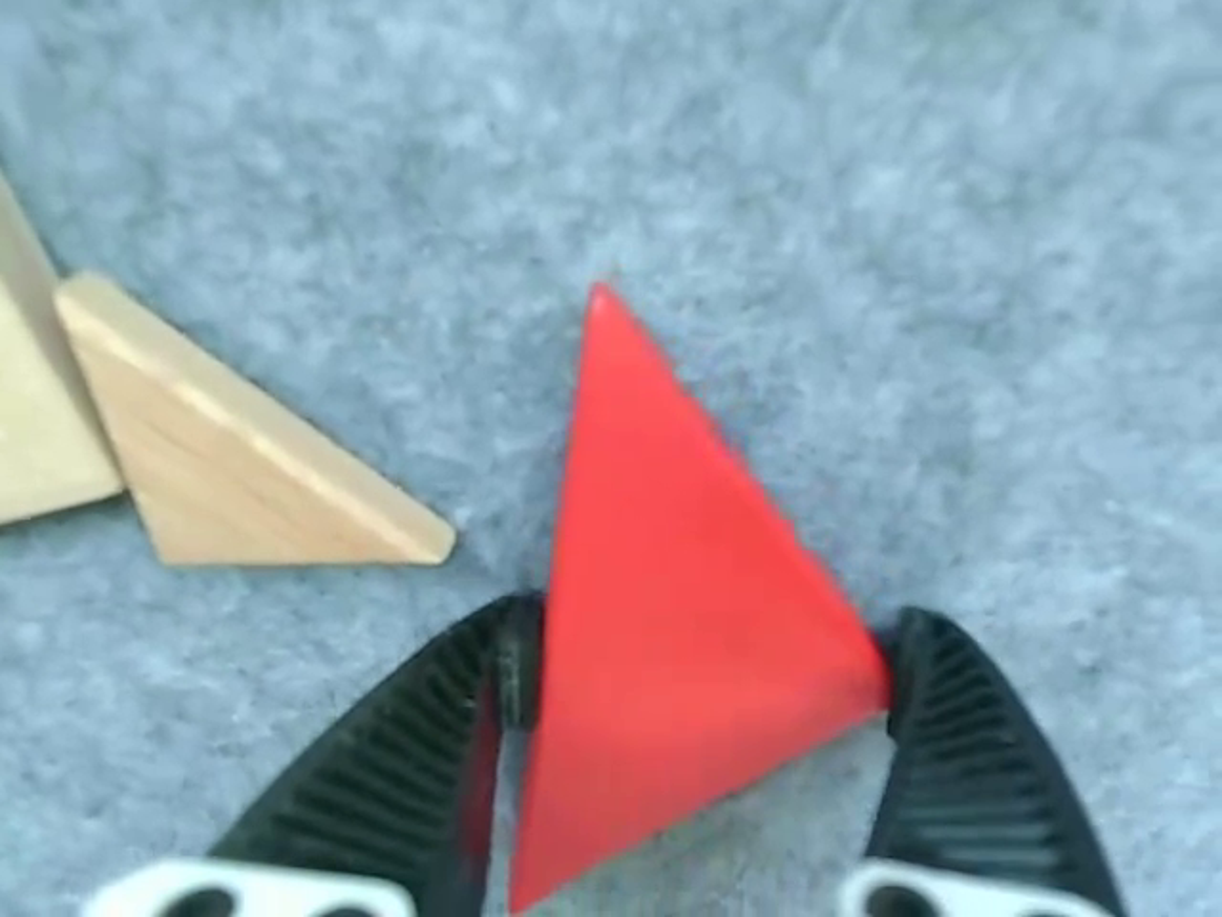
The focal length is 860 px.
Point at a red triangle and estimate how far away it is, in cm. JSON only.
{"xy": [711, 654], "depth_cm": 10.7}
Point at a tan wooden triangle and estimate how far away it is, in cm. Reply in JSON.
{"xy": [58, 467], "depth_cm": 9.8}
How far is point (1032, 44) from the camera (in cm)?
8.4
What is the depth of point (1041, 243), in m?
0.093
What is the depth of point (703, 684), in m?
0.109
